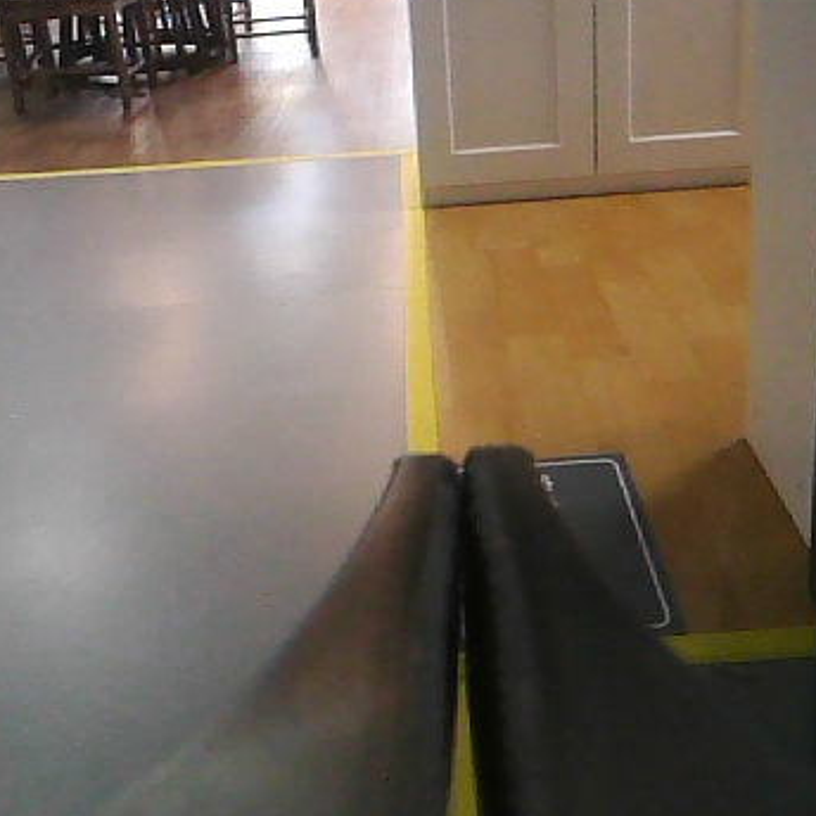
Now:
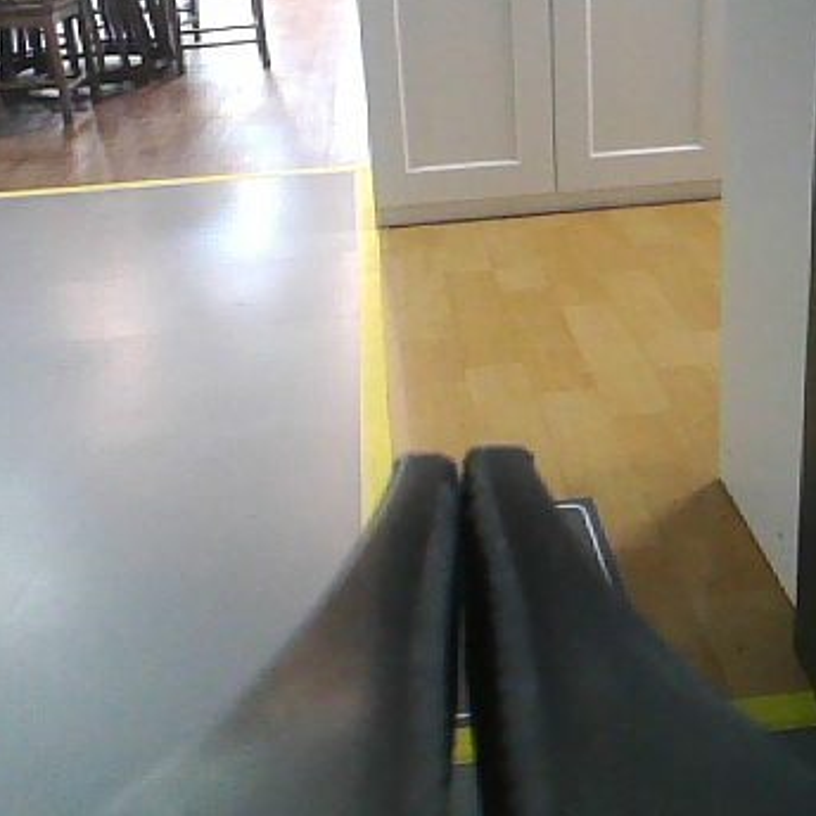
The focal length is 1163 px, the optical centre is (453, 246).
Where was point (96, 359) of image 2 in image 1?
[157, 323]
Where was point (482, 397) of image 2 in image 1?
[521, 363]
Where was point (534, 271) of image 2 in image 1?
[573, 249]
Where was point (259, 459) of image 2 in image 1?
[311, 414]
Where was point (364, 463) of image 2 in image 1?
[408, 424]
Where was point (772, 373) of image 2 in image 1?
[793, 335]
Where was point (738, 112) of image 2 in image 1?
[766, 91]
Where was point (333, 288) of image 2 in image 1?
[380, 262]
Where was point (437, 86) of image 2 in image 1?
[482, 72]
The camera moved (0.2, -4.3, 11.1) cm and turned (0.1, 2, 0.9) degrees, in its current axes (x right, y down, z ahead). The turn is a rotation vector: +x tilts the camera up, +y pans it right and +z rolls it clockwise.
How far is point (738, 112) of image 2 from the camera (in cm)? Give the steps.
In image 1: (766, 91)
Lens distortion: small
Corrected for the turn = (766, 91) rotated by (-0.1, -2, -0.9) degrees = (720, 90)
Parallax in y = 90 - 112 = -22 px
Pixels from centre = 90 - 246 = -156 px
Depth = (focal length × move down - pixels from centre × move ahead) / parallax = (1163 × (-4.3) - (-156) × 11.1) / (-22) = (-5000.9 - (-1731.6)) / (-22) = -3269.3 / (-22) = 148.6 cm
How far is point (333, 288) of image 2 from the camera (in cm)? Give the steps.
In image 1: (380, 262)
Lens distortion: small
Corrected for the turn = (380, 262) rotated by (-0.1, -2, -0.9) degrees = (339, 266)
Parallax in y = 266 - 288 = -22 px
Pixels from centre = 266 - 246 = 20 px
Depth = (focal length × move down - pixels from centre × move ahead) / parallax = (1163 × (-4.3) - 20 × 11.1) / (-22) = (-5000.9 - 222) / (-22) = -5222.9 / (-22) = 237.4 cm
